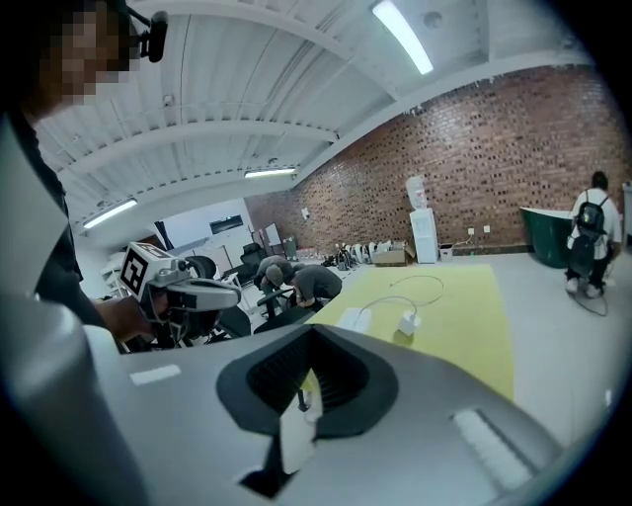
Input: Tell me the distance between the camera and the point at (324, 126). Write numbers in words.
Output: two hundred forty-nine centimetres
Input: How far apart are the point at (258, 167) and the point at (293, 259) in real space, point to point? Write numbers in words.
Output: three hundred forty centimetres
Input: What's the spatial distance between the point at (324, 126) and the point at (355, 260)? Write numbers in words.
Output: two hundred ninety centimetres
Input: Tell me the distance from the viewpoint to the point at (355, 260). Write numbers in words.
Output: three hundred twenty centimetres
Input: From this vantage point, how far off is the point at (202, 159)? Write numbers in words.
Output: two hundred fourteen centimetres
